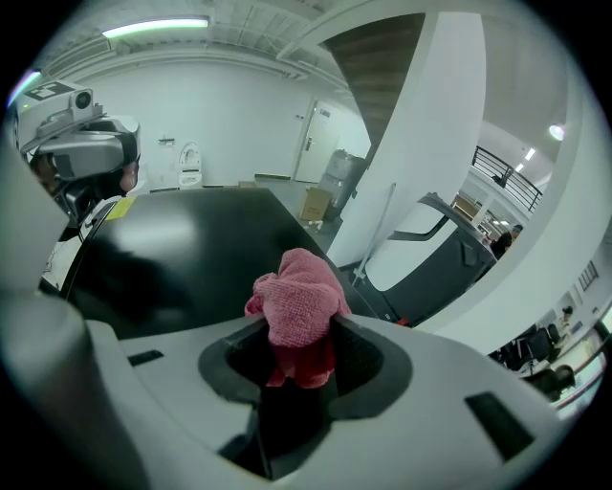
Operator: Check the photo: how much farther is point (199, 184) than point (375, 165) in metres?
Robot: 1.45
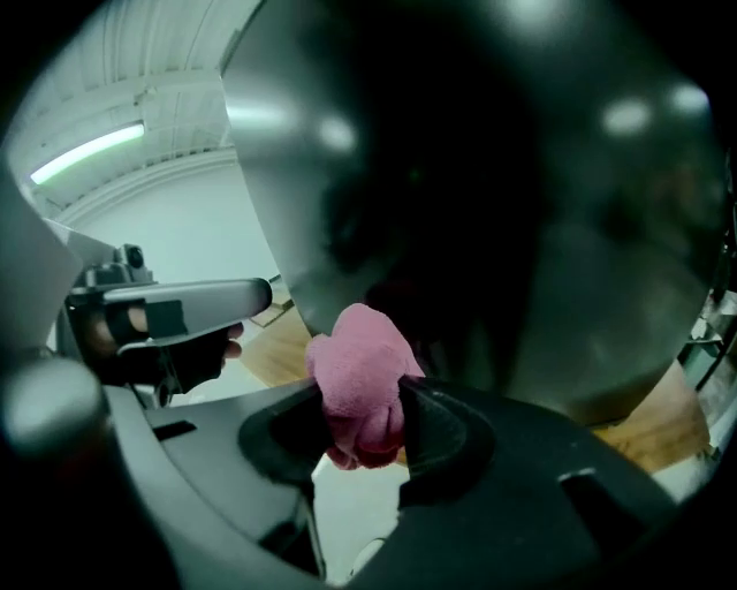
Operator: Check the photo: how much farther is point (260, 263) than point (222, 242) in metres?
Robot: 0.57
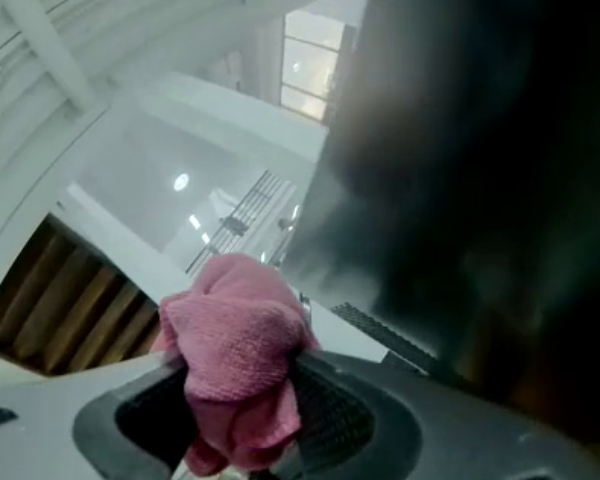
Operator: Check the photo: how much farther is point (125, 96) than point (81, 78) in metres?
Robot: 0.36
